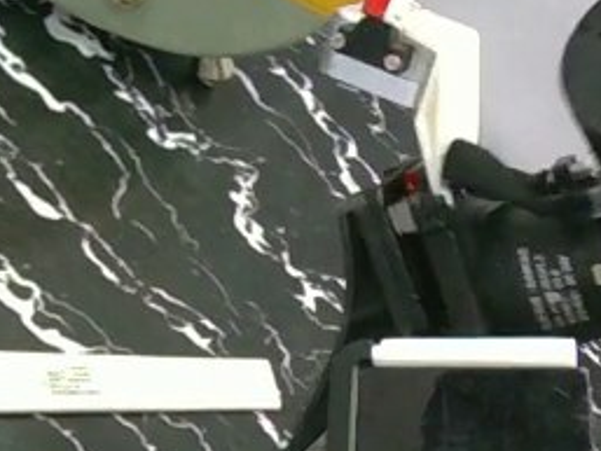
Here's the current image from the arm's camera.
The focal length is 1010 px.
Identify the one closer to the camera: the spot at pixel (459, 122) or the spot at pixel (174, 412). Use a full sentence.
Between the spot at pixel (459, 122) and the spot at pixel (174, 412), the one closer to the camera is the spot at pixel (459, 122).
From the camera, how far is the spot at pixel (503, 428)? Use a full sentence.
The range from the camera to the spot at pixel (503, 428) is 8.6 cm.
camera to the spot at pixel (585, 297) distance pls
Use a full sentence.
In camera coordinates, the spot at pixel (585, 297) has a depth of 32.4 cm.
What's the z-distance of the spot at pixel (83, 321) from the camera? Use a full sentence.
The depth of the spot at pixel (83, 321) is 50.2 cm.
